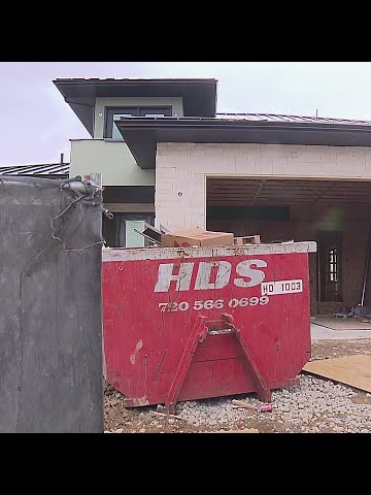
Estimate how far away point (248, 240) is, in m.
5.250
